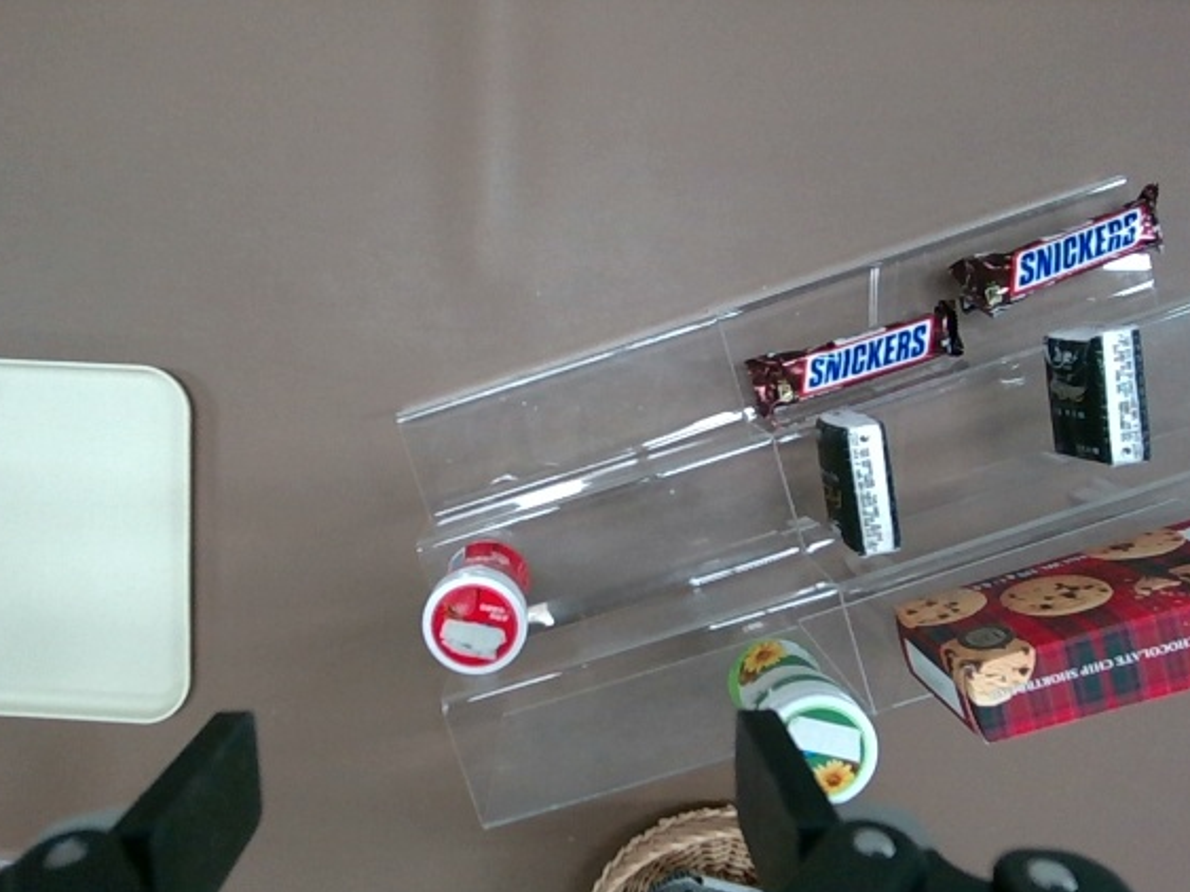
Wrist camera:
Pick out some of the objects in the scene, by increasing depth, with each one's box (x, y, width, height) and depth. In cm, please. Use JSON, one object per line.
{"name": "small black box", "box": [1046, 326, 104, 139], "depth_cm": 42.9}
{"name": "white bottle red cap", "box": [423, 541, 105, 133], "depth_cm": 43.5}
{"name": "small black box", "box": [818, 410, 82, 146], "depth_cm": 44.0}

